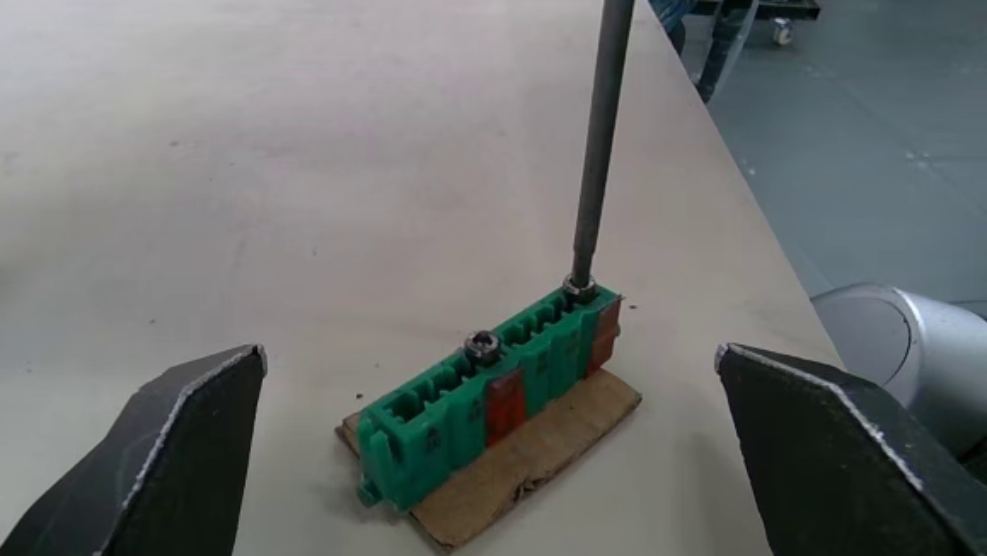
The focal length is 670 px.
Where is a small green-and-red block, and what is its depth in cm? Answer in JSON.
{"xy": [425, 430], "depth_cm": 8.8}
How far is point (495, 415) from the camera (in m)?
0.098
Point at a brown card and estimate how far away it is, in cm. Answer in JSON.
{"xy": [549, 442], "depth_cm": 10.2}
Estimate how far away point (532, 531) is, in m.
0.095
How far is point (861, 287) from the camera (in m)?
0.308
